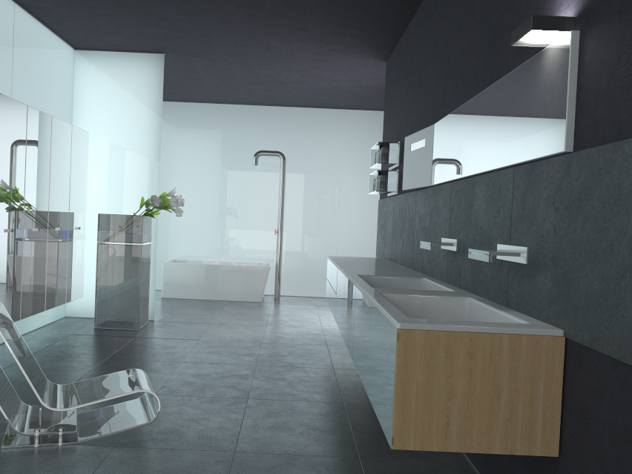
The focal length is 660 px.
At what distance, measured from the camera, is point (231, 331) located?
28.7 ft

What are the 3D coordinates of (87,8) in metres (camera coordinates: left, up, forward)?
(2.56, 2.56, 7.30)

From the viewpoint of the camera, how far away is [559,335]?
290 centimetres

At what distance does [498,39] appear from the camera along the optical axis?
4104 mm

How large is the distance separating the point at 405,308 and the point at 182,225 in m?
9.53

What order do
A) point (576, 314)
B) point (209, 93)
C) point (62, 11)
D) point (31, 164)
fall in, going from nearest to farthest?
point (576, 314) < point (31, 164) < point (62, 11) < point (209, 93)

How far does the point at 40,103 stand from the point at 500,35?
598 centimetres

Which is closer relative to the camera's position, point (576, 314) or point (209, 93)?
point (576, 314)

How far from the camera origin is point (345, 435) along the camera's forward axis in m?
4.69

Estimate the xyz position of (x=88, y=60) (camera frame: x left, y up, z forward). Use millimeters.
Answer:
(3192, 2479, 9129)

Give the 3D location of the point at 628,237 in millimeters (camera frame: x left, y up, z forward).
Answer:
(-1115, -3, 2394)

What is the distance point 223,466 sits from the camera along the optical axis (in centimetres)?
396

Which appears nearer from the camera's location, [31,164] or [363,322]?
[363,322]

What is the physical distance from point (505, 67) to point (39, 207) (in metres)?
5.23

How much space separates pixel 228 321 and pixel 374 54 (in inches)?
168

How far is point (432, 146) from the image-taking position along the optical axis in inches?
226

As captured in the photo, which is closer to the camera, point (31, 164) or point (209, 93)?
point (31, 164)

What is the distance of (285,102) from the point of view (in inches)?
501

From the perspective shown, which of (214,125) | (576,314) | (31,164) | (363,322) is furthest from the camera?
(214,125)

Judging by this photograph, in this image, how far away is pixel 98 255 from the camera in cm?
841

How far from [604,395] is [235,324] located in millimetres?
7164

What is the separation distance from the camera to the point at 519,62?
146 inches

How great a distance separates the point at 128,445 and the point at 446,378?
2.35 m
